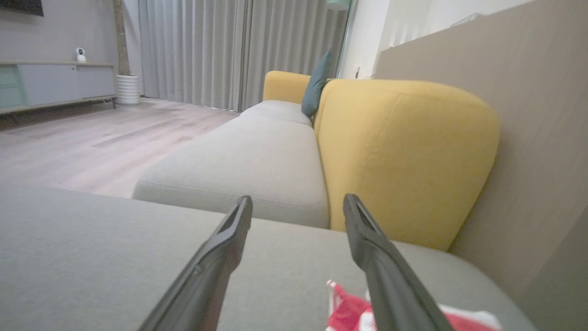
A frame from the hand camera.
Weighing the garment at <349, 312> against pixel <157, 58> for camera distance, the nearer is the garment at <349, 312>.
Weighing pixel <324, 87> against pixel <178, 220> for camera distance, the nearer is pixel <178, 220>.
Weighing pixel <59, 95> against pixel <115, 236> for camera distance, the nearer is pixel <115, 236>.
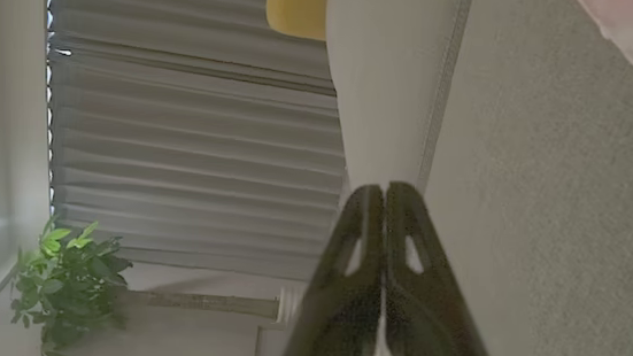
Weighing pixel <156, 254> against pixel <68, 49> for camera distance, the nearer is pixel <68, 49>.
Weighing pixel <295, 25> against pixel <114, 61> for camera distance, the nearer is pixel <295, 25>.
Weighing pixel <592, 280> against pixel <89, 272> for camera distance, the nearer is pixel <592, 280>.
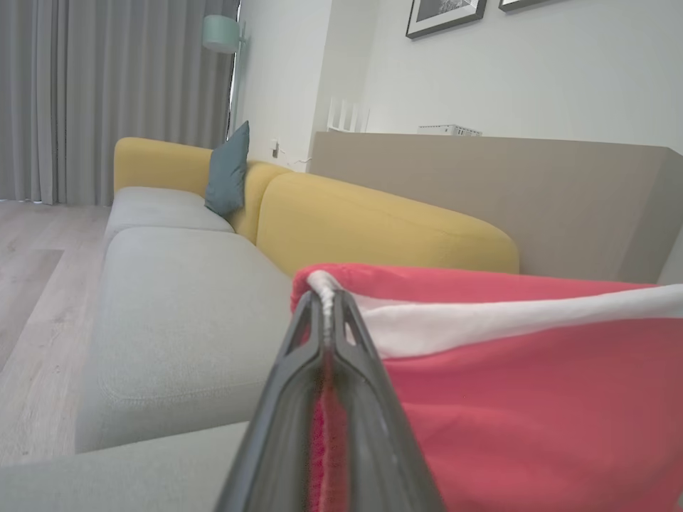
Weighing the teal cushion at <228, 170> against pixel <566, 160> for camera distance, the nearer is pixel <566, 160>.
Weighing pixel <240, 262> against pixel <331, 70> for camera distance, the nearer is pixel <240, 262>.
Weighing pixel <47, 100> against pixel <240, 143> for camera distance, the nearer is pixel <240, 143>.
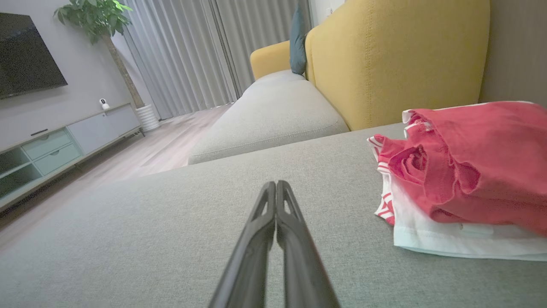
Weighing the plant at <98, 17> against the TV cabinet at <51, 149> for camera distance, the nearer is the TV cabinet.
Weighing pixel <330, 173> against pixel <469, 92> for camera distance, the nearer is pixel <330, 173>.
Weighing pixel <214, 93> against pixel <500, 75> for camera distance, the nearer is pixel <500, 75>.
